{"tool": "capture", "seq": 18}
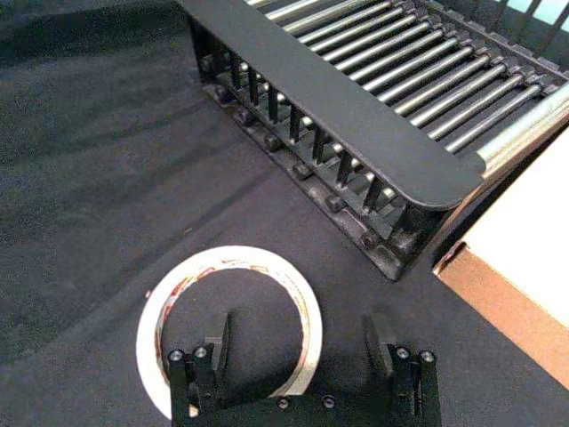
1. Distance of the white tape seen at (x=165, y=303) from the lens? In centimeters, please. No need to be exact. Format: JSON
{"answer_cm": 18}
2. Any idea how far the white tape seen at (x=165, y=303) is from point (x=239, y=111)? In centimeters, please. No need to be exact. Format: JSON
{"answer_cm": 15}
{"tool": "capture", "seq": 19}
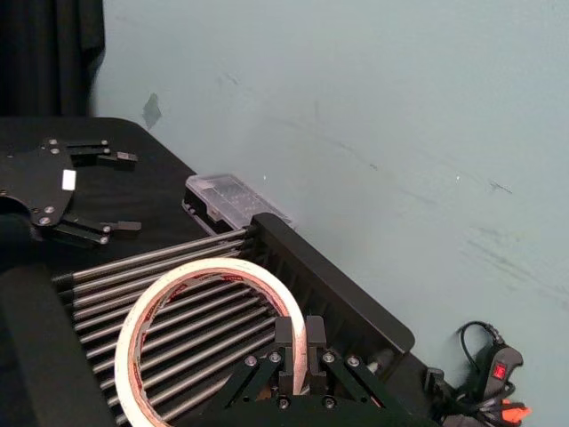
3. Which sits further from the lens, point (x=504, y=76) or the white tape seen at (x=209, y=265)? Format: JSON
{"answer": "point (x=504, y=76)"}
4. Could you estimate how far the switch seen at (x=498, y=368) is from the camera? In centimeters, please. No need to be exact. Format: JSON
{"answer_cm": 32}
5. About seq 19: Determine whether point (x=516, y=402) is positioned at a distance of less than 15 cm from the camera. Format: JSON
{"answer": false}
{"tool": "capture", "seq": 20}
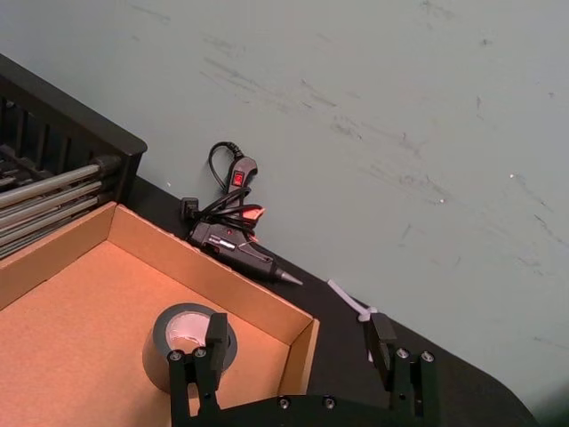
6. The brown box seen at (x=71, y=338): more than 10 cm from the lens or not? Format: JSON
{"answer": true}
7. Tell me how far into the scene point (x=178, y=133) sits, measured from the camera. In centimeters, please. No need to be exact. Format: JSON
{"answer_cm": 38}
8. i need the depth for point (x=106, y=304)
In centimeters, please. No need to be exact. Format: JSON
{"answer_cm": 26}
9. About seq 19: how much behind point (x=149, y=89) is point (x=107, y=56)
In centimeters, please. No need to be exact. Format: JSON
{"answer_cm": 11}
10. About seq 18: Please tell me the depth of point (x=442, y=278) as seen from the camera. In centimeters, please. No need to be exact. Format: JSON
{"answer_cm": 20}
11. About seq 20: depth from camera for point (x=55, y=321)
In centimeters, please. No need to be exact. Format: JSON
{"answer_cm": 23}
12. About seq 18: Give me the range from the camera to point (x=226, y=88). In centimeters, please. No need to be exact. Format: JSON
{"answer_cm": 27}
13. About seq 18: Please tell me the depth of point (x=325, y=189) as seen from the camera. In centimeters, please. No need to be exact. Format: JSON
{"answer_cm": 23}
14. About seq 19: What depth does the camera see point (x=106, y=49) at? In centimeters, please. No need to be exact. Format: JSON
{"answer_cm": 84}
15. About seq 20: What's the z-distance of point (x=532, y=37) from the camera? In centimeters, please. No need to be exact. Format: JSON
{"answer_cm": 27}
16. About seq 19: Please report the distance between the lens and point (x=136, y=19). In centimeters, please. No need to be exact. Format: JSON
{"answer_cm": 71}
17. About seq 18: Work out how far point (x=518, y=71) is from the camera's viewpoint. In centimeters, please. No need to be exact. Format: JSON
{"answer_cm": 28}
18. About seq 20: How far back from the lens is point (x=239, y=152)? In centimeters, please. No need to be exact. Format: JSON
{"answer_cm": 36}
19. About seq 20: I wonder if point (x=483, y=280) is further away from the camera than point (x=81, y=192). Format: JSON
{"answer": true}
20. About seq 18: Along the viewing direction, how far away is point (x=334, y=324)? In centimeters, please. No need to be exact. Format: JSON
{"answer_cm": 19}
